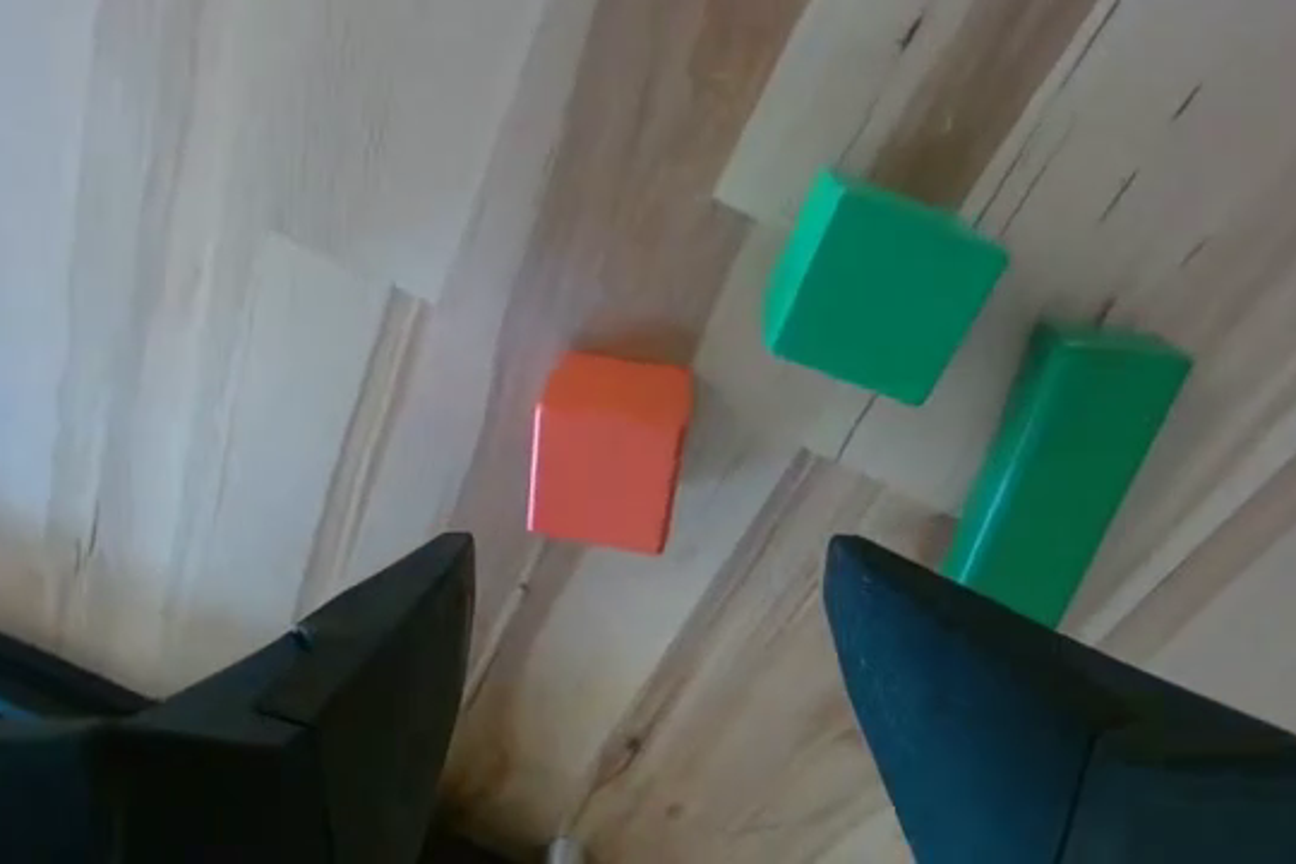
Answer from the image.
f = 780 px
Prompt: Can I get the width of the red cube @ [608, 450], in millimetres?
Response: Approx. 30mm

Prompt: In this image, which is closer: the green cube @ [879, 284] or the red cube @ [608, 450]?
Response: The green cube

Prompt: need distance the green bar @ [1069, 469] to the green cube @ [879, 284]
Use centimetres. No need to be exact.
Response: Approx. 6cm

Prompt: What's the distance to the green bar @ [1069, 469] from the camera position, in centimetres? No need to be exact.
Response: Approx. 15cm

